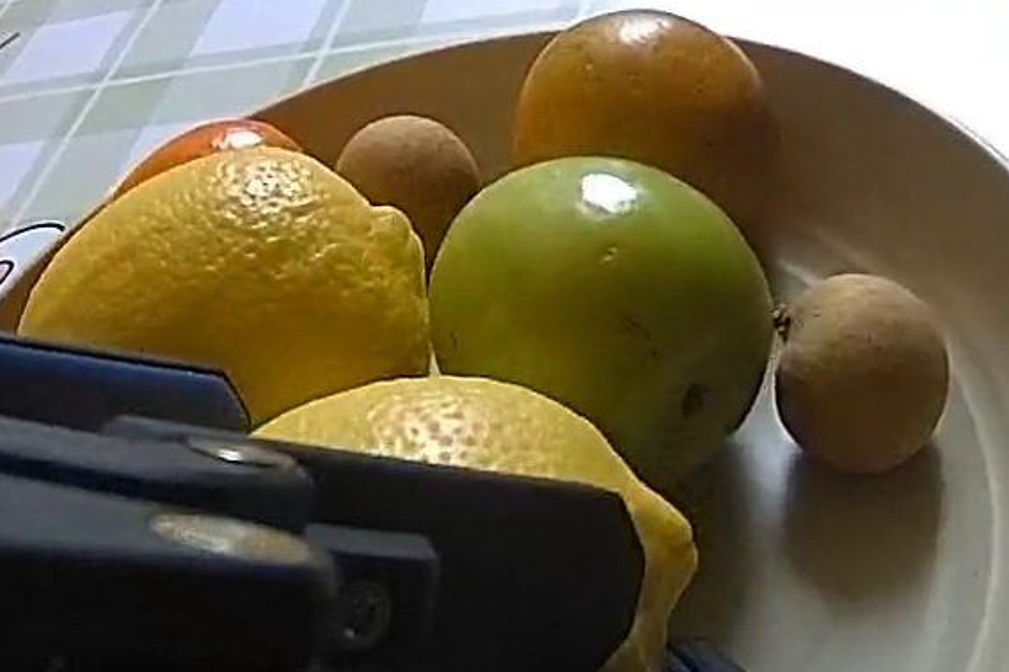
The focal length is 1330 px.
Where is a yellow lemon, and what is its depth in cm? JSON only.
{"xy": [251, 265], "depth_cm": 17.5}
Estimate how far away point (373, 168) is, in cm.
23.2
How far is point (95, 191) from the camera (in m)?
0.308
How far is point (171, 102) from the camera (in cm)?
32.7
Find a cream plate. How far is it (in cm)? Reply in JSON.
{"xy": [961, 587], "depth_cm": 15.9}
